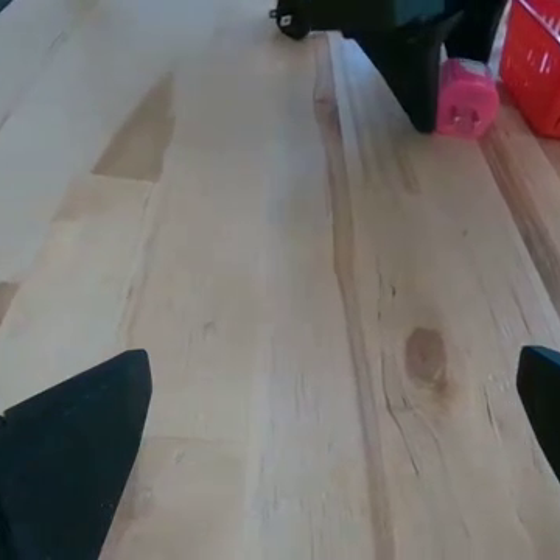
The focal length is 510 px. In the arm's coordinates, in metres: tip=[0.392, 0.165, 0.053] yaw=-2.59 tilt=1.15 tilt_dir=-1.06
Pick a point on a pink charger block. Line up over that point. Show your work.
Pink charger block: pixel (469, 94)
Spot straight below the gripper: (316, 486)
Gap right in the image ~ 0.094 m
Gap up in the image ~ 0.226 m
Image right, in the arm's axes = (cos(yaw), sin(yaw)) = (cos(-2.59), sin(-2.59)) = (-0.852, -0.524)
Image up, in the arm's axes = (-sin(yaw), cos(yaw)) = (0.524, -0.852)
Move = gap right * image right + gap up * image up = 0.094 * (-0.852, -0.524) + 0.226 * (0.524, -0.852) = (0.038, -0.242) m
Target = tip + move = (0.392, 0.165) + (0.038, -0.242) = (0.430, -0.077) m
Distance to move = sqrt(0.038**2 + (-0.242)**2) = 0.245 m
Lined up before the move (within 0.02 m)? 0.245 >= 0.02, so no
